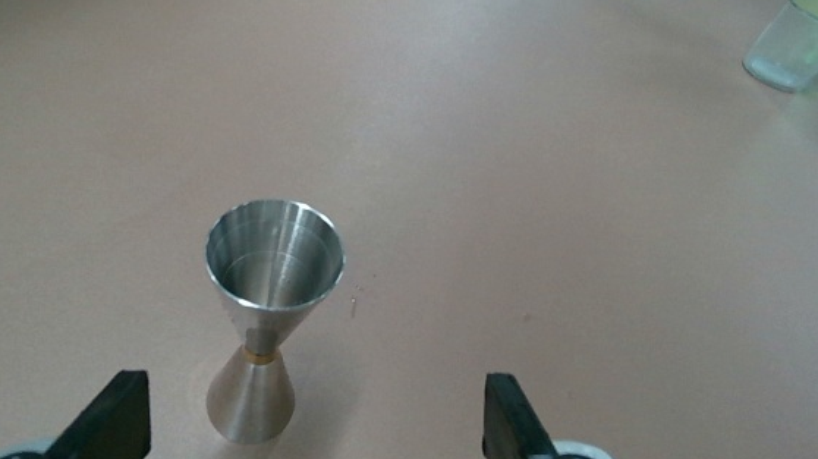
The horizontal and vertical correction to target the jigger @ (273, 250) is 2.1cm left and 2.6cm up.
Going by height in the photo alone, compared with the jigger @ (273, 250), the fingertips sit lower.
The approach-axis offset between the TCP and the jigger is 5.7cm.
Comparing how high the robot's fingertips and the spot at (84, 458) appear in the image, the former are higher.
